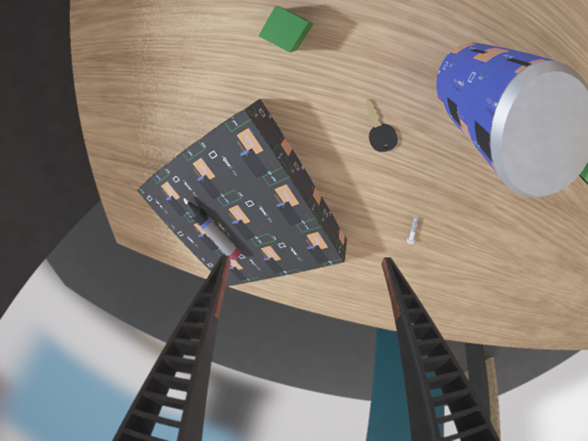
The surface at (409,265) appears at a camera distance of 0.300 m.
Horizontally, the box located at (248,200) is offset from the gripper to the left.
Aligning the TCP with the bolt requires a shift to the right.
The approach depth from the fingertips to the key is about 0.125 m.
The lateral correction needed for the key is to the right.
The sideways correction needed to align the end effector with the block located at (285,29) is 0.014 m to the left.
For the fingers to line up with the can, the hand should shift 0.091 m to the right.
